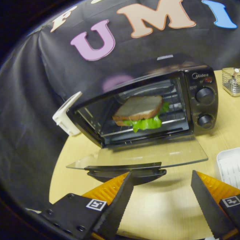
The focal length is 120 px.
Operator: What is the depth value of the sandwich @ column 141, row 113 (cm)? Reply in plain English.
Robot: Depth: 28 centimeters.
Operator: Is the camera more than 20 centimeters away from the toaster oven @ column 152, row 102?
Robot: Yes
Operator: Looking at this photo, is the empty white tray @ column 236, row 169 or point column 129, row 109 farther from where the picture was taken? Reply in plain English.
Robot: I think point column 129, row 109.
